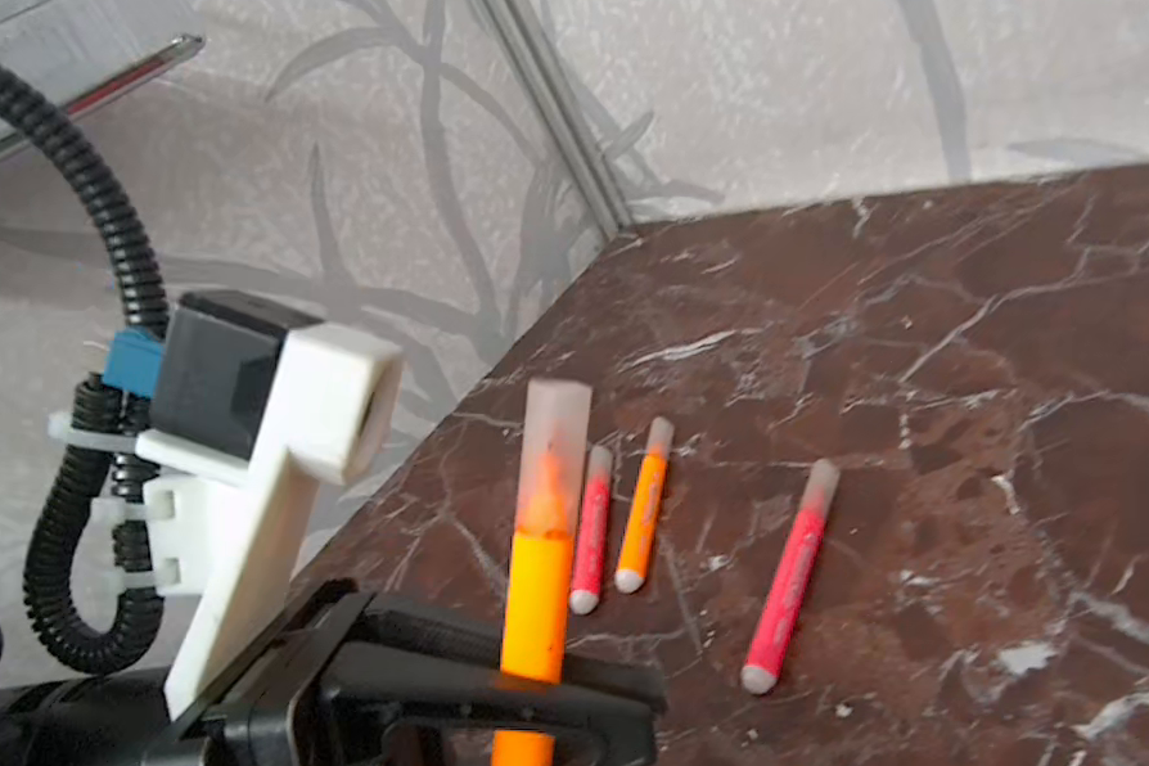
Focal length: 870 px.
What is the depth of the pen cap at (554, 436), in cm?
20.8
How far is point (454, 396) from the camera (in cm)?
85.1
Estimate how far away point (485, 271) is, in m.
0.862
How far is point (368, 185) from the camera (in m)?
0.769
